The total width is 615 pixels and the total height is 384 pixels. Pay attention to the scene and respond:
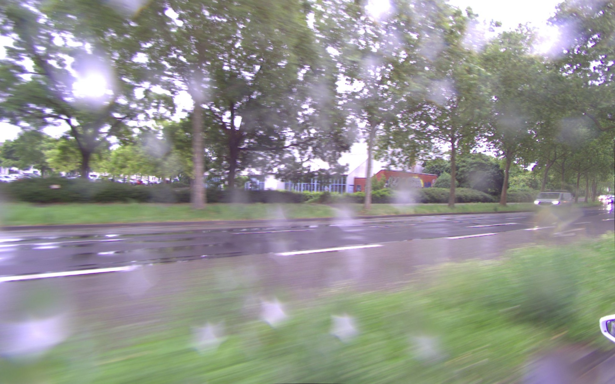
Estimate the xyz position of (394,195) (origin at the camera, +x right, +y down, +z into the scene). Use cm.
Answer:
(906, 12, 3371)

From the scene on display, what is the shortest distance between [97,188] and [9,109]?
226 inches

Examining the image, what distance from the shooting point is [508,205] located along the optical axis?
31133 mm

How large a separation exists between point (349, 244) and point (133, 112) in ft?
77.9

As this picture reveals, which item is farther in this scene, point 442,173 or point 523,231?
point 442,173

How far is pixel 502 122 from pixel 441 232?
1789 cm

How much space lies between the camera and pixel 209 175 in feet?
103

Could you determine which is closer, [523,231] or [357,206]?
[523,231]

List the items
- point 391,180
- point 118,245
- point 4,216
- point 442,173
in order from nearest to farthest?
point 118,245 → point 4,216 → point 391,180 → point 442,173

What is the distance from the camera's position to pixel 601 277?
454 cm

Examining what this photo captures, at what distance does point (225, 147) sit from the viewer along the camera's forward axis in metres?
28.8

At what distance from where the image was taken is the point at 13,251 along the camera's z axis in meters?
6.51

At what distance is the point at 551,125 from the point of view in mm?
29904

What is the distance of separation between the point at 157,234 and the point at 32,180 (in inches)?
638

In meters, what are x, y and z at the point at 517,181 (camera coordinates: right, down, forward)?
(42.19, -2.47, 64.00)

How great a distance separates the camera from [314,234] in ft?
32.8

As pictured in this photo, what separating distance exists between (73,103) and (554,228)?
92.9ft

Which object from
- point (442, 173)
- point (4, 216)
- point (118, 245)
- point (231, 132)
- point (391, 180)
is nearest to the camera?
point (118, 245)

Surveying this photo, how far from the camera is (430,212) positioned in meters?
22.3

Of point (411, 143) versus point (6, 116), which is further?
point (411, 143)

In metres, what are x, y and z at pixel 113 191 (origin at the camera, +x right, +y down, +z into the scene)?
(-12.50, -0.15, 20.11)

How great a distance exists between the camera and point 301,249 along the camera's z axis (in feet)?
24.4

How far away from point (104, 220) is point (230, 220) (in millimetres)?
4769
